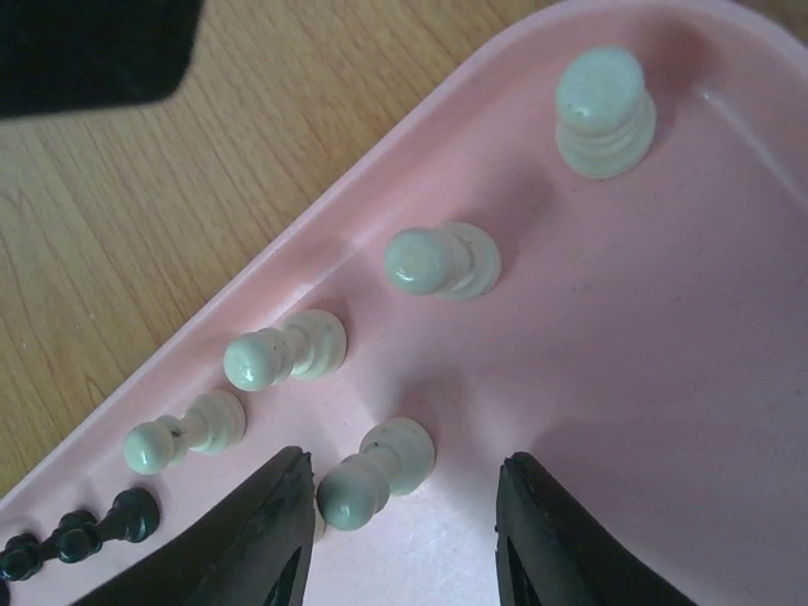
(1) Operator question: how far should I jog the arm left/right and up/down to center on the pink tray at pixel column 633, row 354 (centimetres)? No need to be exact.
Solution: Right 4 centimetres and up 3 centimetres
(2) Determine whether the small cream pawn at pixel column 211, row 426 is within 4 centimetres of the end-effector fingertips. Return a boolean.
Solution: False
